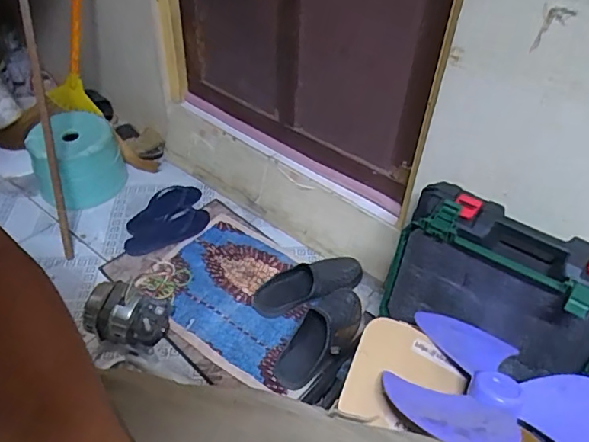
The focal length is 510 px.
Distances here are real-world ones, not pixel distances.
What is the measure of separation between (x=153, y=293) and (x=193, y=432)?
397 mm

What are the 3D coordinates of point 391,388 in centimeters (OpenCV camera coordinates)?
(13.9, 24.1, 73.0)

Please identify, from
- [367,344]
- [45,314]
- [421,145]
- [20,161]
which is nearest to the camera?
[45,314]

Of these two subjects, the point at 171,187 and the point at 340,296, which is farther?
the point at 171,187

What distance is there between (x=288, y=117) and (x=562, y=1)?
72.8 centimetres

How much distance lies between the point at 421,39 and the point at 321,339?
65.7cm

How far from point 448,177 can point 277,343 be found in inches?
20.39

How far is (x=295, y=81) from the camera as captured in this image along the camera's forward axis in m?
1.257

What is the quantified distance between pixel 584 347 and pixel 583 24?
512 mm

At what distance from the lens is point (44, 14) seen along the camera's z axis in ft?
4.891

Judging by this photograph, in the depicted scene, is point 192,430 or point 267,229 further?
point 267,229

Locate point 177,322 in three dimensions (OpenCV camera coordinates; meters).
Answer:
(-0.267, 0.233, 1.162)

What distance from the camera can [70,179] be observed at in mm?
1353

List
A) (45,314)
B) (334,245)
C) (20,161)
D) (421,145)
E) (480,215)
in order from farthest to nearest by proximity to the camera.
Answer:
(20,161) > (334,245) > (421,145) > (480,215) > (45,314)

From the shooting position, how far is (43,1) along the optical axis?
4.840ft

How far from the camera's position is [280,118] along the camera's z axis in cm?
135.0

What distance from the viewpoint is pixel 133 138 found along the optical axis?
1633mm

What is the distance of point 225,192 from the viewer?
1.507 metres

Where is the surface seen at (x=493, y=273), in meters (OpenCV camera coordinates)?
(0.346, 0.091, 0.883)

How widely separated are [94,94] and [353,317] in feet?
3.786

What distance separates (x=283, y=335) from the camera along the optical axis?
45.38 inches

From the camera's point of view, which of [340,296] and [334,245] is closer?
[340,296]

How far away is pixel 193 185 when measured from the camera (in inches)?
59.89
